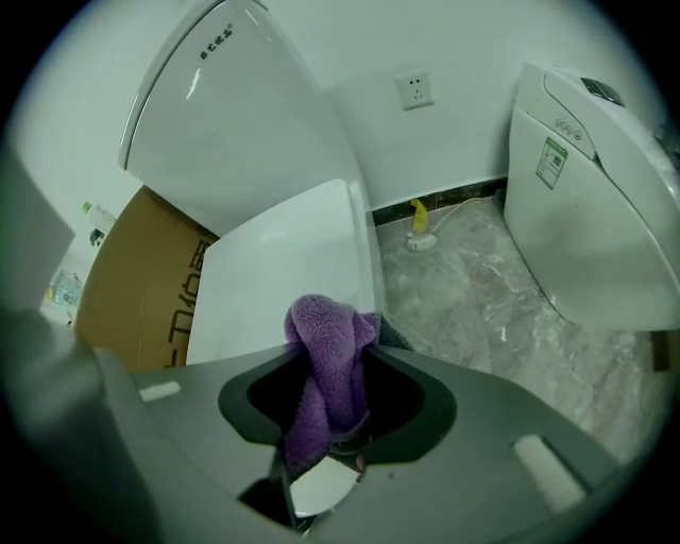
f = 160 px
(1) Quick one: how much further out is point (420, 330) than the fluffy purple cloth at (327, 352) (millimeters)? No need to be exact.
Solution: Around 366 millimetres
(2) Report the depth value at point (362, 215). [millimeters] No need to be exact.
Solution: Around 215 millimetres
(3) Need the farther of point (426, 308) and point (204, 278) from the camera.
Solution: Point (426, 308)
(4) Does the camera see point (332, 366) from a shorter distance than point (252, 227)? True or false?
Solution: True
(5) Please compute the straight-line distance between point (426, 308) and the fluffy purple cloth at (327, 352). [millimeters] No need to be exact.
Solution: Around 484 millimetres
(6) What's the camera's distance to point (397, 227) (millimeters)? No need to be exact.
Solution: Around 640 millimetres
